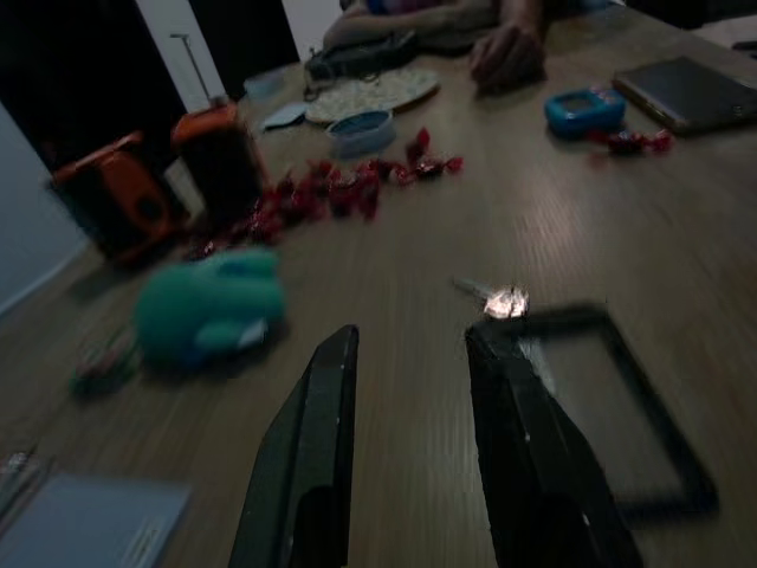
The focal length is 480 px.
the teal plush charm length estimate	8.9 cm.
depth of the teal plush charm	27.9 cm.
